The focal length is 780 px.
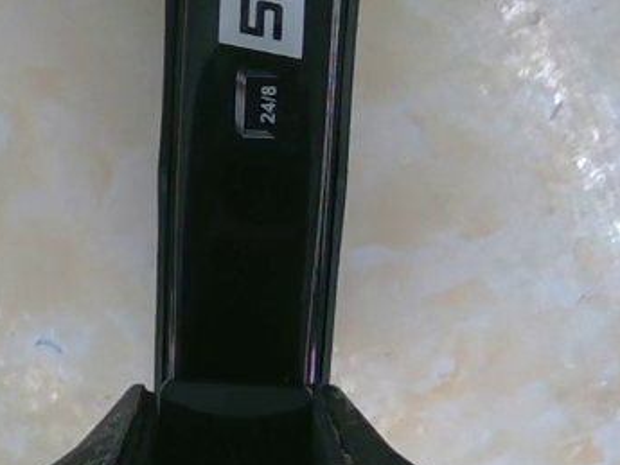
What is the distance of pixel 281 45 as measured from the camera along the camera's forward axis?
0.117 meters

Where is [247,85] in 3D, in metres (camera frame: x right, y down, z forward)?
(-0.010, -0.022, 0.118)

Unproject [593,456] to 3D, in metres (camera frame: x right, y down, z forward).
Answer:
(0.069, 0.055, 0.189)

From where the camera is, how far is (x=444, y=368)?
18.3 centimetres

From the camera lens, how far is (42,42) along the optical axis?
0.543 ft

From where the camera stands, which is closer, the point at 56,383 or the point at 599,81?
the point at 599,81

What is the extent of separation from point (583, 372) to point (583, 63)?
0.229ft

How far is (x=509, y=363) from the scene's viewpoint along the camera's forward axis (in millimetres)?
183

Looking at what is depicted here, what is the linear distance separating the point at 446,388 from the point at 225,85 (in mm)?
100

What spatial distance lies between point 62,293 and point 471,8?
11.1cm

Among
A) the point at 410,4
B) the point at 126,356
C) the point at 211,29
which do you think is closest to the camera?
the point at 211,29

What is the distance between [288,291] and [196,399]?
0.077ft

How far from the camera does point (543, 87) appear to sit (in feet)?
0.543

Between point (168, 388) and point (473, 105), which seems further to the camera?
point (473, 105)

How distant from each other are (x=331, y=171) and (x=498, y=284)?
2.72 inches

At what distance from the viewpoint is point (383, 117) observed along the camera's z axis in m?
0.168

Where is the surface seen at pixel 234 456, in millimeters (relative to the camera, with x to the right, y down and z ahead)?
(-12, 35, 119)

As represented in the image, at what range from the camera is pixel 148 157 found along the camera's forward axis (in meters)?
0.172

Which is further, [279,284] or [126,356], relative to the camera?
[126,356]

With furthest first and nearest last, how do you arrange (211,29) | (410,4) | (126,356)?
(126,356)
(410,4)
(211,29)

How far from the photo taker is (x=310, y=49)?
0.118 m

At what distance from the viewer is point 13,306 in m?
0.182
